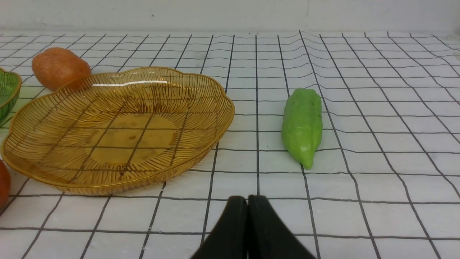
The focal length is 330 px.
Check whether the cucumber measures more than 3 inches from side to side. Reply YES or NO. NO
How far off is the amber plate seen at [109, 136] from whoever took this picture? 15.9 inches
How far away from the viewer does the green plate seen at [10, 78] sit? 18.0 inches
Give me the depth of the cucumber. 14.0 inches
